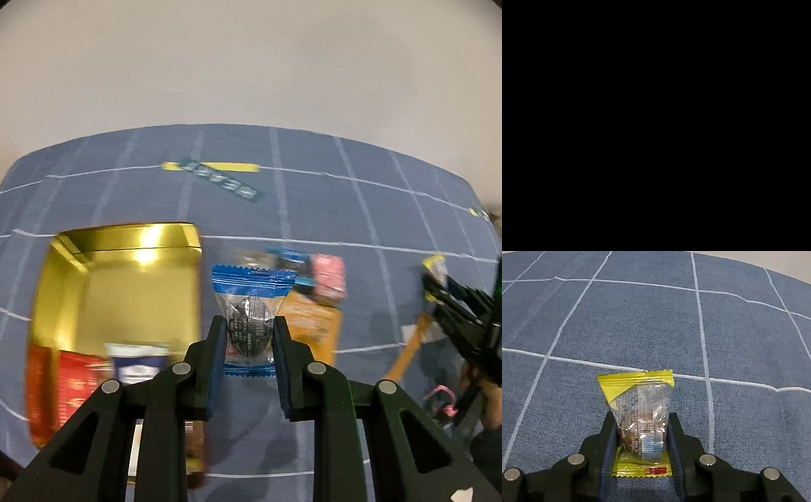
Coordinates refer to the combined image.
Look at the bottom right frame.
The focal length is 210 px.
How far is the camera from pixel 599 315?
188 millimetres

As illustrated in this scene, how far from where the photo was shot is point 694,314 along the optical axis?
0.199m

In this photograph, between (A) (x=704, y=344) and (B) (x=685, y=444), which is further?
(A) (x=704, y=344)

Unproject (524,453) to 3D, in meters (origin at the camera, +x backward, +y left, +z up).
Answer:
(-0.108, 0.080, -0.049)

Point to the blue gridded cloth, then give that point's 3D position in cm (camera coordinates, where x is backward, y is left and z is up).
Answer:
(749, 348), at (-17.8, -8.4, 2.4)

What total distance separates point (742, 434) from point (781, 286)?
25.9cm

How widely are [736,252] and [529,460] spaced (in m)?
0.371

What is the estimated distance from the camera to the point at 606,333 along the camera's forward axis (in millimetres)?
174

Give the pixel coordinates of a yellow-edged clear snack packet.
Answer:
[639, 400]

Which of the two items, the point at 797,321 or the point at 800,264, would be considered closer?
the point at 797,321

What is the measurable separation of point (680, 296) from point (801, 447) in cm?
18.4

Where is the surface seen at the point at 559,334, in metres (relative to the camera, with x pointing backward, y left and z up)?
(-0.170, 0.084, 0.036)

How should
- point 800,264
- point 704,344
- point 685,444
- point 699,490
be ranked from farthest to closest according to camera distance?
point 800,264 → point 704,344 → point 685,444 → point 699,490

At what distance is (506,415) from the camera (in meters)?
0.121

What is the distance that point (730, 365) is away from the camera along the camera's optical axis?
163mm

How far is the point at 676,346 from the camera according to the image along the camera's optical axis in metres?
0.171

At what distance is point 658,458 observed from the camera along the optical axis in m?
0.102

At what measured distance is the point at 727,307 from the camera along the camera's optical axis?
0.213 meters

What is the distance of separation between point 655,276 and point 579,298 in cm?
9.7
